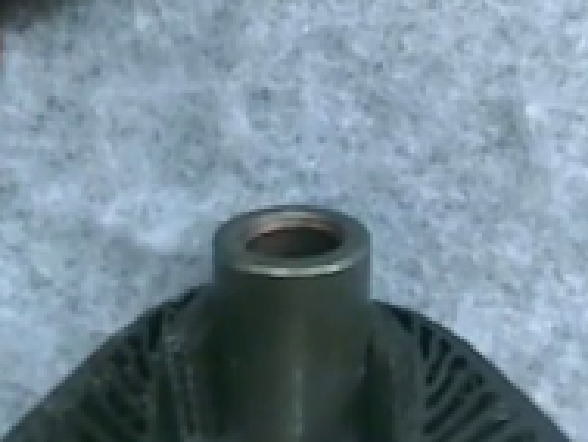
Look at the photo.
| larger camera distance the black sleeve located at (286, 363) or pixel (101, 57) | pixel (101, 57) |
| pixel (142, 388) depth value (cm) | 10.5 |
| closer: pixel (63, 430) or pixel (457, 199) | pixel (63, 430) |
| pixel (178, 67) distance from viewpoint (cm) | 13.2 |
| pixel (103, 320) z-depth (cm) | 13.6 |
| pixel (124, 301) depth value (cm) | 13.5 |
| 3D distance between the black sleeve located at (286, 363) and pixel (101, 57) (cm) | 5.2 |
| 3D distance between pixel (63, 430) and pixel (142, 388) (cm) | 0.9 |
